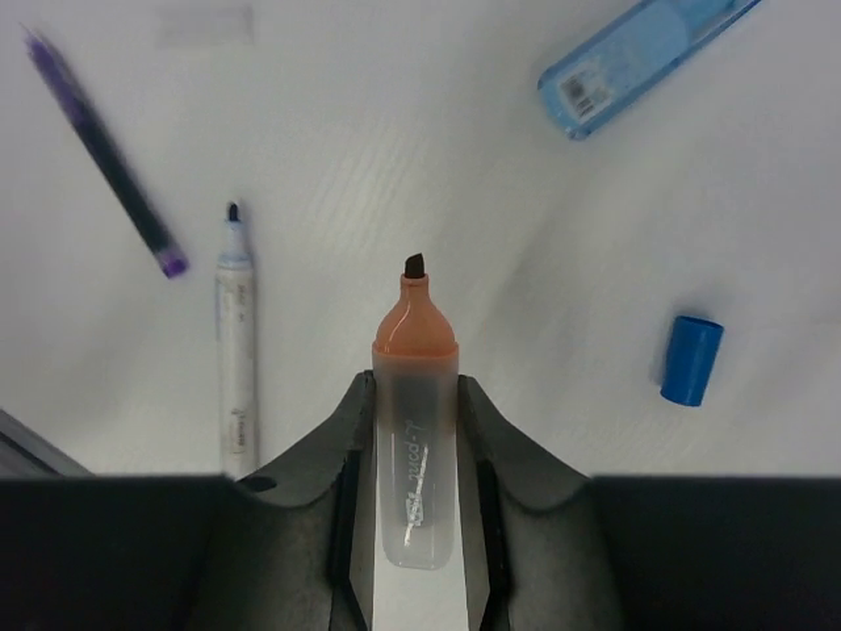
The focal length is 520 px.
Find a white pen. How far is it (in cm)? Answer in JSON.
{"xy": [234, 270], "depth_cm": 21.5}
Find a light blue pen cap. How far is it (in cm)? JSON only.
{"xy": [697, 338], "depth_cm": 18.4}
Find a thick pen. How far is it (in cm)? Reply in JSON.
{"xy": [47, 59], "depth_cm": 21.8}
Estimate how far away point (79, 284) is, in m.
0.245
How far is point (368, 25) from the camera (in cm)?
19.3
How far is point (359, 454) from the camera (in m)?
0.090
